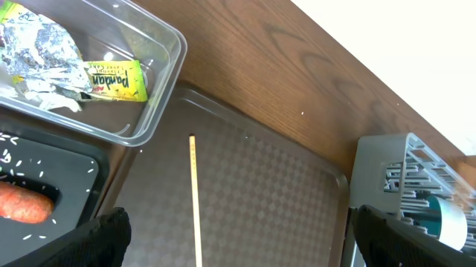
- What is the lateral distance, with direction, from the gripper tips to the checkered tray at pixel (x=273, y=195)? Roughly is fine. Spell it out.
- Six centimetres to the right
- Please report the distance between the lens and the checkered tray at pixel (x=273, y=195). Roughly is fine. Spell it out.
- Forty centimetres
